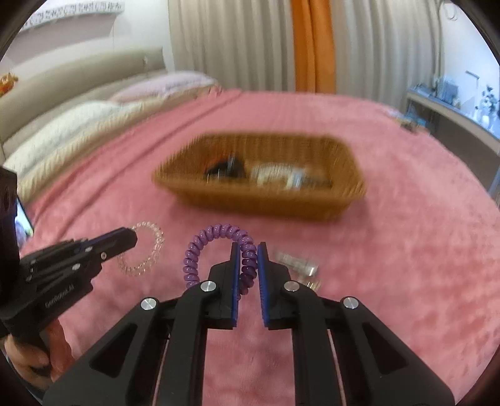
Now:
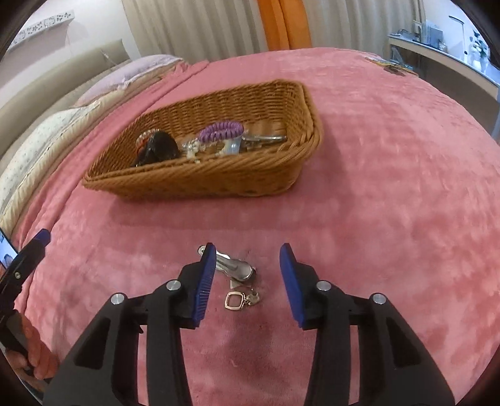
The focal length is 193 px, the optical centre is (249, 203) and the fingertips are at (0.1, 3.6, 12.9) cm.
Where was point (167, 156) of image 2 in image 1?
[237, 175]
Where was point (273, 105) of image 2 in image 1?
[320, 154]
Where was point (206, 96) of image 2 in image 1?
[267, 136]
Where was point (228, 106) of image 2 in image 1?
[284, 148]
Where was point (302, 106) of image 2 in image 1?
[349, 164]
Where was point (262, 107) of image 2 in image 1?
[310, 154]
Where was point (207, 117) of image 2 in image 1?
[265, 151]
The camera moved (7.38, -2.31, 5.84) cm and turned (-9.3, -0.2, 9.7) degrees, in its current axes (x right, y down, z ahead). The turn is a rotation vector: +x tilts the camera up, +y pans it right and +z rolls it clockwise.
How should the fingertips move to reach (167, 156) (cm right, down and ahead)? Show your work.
Match in image 1: (237, 175)
Lens distortion: too large to triangulate
Depth by eye ≈ 20.5 cm
Right of the camera ≈ -9.5 cm
Down from the camera ≈ -5.3 cm
Offset = (right, down, depth) - fingertips = (-9.5, -5.3, 20.5) - (0.1, 3.6, 12.9) = (-9.6, -8.9, 7.6) cm
Between the fingers? no
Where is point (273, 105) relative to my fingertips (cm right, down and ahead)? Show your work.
Match in image 1: (320, 154)
Lens distortion: too large to triangulate
Depth by eye ≈ 24.3 cm
Right of the camera ≈ 3.5 cm
Down from the camera ≈ -13.6 cm
Offset = (right, down, depth) - fingertips = (3.5, -13.6, 24.3) - (0.1, 3.6, 12.9) = (3.4, -17.2, 11.4) cm
Between the fingers? no
